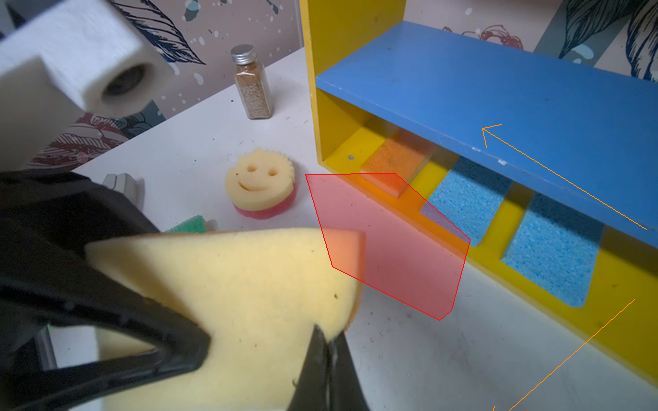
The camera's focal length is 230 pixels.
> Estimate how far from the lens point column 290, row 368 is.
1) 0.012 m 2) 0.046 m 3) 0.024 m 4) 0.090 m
4
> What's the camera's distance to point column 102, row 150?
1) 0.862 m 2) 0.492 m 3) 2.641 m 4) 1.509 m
2
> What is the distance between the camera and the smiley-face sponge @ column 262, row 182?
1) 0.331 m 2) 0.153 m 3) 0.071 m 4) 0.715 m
1
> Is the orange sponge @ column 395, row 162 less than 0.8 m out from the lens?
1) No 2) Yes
2
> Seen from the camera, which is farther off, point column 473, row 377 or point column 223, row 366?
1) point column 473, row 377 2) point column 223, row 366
1
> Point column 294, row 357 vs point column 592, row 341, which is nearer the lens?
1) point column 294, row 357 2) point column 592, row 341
1
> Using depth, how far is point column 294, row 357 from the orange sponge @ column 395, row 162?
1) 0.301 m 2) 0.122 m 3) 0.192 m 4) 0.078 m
1
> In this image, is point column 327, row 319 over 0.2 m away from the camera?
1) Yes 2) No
2
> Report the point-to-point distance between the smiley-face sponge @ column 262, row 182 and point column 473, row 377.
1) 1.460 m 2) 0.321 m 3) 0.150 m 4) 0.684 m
2
